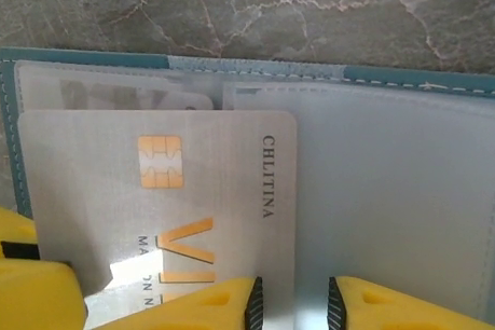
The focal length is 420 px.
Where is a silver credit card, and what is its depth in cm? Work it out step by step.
Pixel: (162, 194)
Edges: (41, 254), (294, 254)
Span in the image = 294 - 41 = 253 px
Real span ≈ 5.7 cm
Distance from the camera = focal length · real span / span in the image = 420 · 5.7 / 253 = 9.5 cm
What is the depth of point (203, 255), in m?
0.09
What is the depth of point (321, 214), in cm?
8.9
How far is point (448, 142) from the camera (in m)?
0.08
